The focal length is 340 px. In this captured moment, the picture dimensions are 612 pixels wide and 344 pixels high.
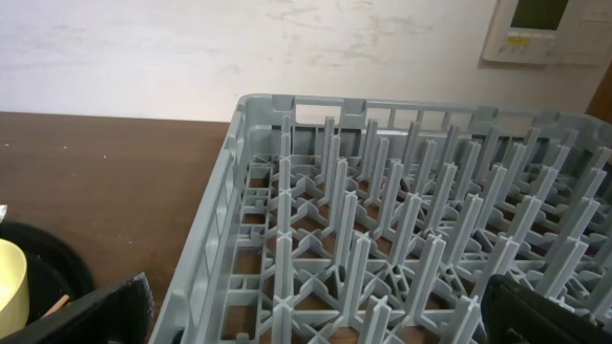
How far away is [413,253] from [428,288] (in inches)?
3.61

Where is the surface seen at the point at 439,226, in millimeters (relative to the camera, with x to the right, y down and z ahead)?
(150, 61, 381)

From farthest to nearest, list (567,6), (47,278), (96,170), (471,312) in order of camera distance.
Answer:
(567,6)
(96,170)
(47,278)
(471,312)

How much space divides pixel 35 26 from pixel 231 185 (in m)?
0.480

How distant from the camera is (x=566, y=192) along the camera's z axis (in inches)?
17.49

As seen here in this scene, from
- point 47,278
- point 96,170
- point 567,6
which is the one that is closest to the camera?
point 47,278

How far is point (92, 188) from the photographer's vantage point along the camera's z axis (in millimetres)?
419

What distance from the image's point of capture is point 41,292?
0.933 ft

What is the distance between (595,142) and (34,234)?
0.656 m

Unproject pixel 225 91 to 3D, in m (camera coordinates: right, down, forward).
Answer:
(-0.140, -0.140, 0.591)

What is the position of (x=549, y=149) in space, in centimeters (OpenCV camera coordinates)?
(34.3, -3.2, 46.9)

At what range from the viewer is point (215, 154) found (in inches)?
20.18

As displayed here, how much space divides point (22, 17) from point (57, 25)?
48mm

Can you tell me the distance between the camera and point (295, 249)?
33.1 cm

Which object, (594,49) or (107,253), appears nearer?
(107,253)

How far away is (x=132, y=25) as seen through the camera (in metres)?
0.531

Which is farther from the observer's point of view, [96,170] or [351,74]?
[351,74]

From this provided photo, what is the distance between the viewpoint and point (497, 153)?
48.3cm

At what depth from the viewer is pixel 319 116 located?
0.485 m

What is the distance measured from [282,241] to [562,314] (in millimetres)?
169

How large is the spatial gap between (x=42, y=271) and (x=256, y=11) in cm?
43.5

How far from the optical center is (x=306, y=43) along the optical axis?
1.818 feet

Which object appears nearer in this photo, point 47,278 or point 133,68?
point 47,278
